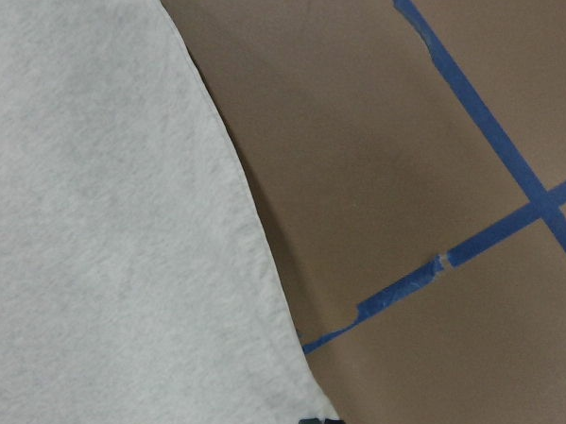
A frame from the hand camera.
<question>depth from camera for the point at (287, 275)
Answer in centimetres. Leave out the unit.</question>
<answer>26.9</answer>
<question>What's the range from the camera to the point at (253, 338)? Answer in centimetres. Leave out the unit.</question>
<answer>25.1</answer>
<question>What distance is the point at (267, 211) from the camera at? Answer in centimetres. Leave out the unit.</question>
<answer>27.3</answer>
<question>How far does the point at (511, 157) lie from the point of view of this shot? Answer in centimetres. Leave out the unit.</question>
<answer>24.2</answer>
<question>What distance separates the point at (332, 41) from the camera? Answer in centimetres. Leave out the unit.</question>
<answer>26.6</answer>
<question>What depth would a depth sensor at the camera report for the point at (312, 278)? Answer in centimetres. Leave out the unit.</question>
<answer>26.6</answer>
<question>From where this photo was taken, how far away is the point at (539, 76)? Answer in centimetres. Leave out the unit.</question>
<answer>23.9</answer>
